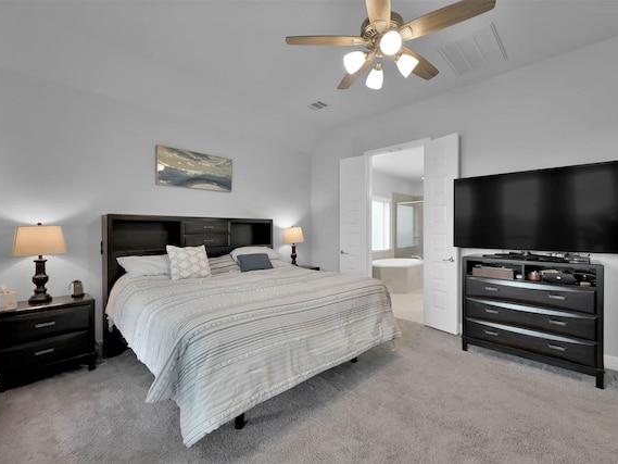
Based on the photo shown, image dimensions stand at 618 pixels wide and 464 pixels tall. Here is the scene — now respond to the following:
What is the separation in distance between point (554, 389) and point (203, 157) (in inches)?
173

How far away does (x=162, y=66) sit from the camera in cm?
308

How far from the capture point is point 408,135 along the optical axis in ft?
13.4

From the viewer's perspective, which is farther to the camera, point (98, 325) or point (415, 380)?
point (98, 325)

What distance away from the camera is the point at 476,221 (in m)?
3.18

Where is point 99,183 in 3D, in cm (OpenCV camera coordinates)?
(-226, -53, 325)

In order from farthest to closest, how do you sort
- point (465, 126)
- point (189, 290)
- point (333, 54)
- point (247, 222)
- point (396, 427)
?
point (247, 222) → point (465, 126) → point (333, 54) → point (189, 290) → point (396, 427)

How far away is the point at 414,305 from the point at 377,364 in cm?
240

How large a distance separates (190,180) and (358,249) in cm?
258

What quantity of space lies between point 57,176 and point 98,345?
177cm

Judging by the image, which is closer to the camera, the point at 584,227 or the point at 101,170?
the point at 584,227

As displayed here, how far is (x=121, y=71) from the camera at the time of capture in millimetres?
3013

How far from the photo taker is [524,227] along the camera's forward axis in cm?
286

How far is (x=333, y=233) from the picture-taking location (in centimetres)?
506

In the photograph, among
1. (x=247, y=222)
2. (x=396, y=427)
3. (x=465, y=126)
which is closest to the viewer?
(x=396, y=427)

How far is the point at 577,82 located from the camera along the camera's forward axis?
2801 millimetres

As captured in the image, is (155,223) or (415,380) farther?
(155,223)

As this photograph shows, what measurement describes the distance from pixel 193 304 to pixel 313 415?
1.10m

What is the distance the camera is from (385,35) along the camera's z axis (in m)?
1.78

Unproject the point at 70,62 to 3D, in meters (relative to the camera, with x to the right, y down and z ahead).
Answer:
(-2.20, -1.56, 2.79)

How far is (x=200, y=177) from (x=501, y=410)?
3952 mm

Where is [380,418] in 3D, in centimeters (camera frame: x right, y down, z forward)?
(48, 124, 195)

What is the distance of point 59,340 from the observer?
256cm
